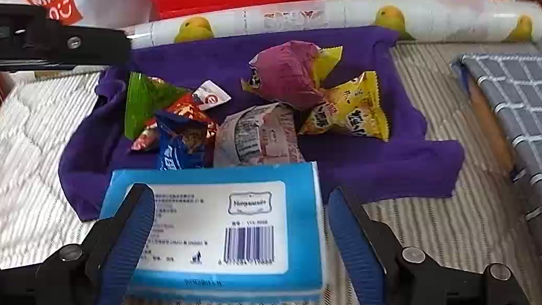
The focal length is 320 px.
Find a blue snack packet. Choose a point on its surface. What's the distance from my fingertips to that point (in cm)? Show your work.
Where the fingertips would meet: at (243, 195), depth ~ 12.9 cm
Blue snack packet: at (183, 144), depth ~ 27.8 cm
Ahead = object depth - fingertip depth = 27.8 - 12.9 = 14.9 cm
Right of the fingertips ~ -5.1 cm
Down from the fingertips ~ -0.4 cm
Straight-line distance = sqrt(ahead**2 + right**2 + down**2) = sqrt(14.9**2 + (-5.1)**2 + (-0.4)**2) = 15.8 cm
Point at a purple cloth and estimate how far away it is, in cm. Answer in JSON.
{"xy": [406, 165], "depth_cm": 22.5}
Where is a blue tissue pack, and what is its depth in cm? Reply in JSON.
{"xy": [235, 233], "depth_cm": 18.5}
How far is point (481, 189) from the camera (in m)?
0.227
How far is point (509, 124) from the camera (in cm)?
22.4
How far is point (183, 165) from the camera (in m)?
0.276
